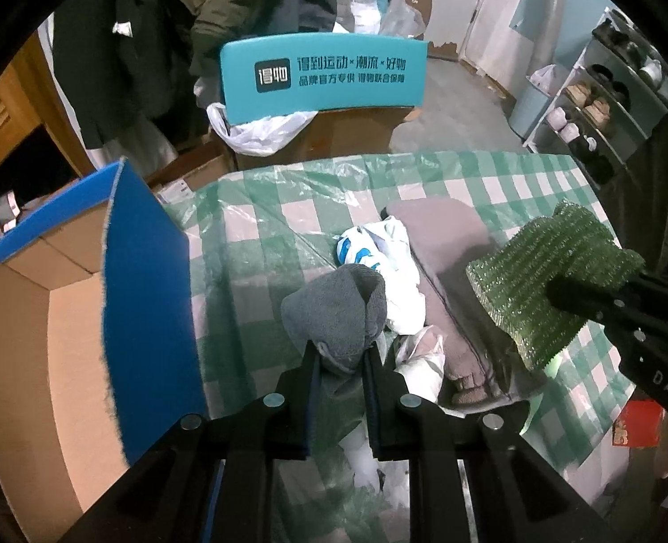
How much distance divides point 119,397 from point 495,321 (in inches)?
7.72

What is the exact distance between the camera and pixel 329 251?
0.230 meters

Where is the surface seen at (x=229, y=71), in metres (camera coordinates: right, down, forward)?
(-0.148, -0.284, 0.288)

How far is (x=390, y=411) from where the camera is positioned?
7.5 centimetres

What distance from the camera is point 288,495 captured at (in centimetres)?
14.2

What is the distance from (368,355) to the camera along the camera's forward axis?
4.03 inches

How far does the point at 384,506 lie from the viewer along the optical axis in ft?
0.487

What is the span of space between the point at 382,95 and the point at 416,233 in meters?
0.319

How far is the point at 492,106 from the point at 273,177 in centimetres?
144.1

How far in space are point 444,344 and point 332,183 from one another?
172 mm

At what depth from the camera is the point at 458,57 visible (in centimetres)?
122.9

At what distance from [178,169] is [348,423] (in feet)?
2.098

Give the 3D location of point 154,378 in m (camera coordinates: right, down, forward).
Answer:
(-0.093, 0.054, 0.110)

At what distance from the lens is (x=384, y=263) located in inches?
7.48

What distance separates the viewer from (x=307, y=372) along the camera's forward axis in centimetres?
9.4

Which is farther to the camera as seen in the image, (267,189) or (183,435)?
(267,189)

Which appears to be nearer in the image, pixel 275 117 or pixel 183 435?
pixel 183 435

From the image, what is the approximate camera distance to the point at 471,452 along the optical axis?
58 mm

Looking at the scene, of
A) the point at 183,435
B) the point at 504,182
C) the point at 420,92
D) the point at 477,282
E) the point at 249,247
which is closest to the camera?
the point at 183,435

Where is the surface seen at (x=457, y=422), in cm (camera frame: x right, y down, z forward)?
(3.7, 4.6, 6.8)

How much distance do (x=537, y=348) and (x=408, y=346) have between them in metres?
0.091

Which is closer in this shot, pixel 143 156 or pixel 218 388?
pixel 218 388

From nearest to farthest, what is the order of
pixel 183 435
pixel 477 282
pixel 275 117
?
pixel 183 435 → pixel 477 282 → pixel 275 117
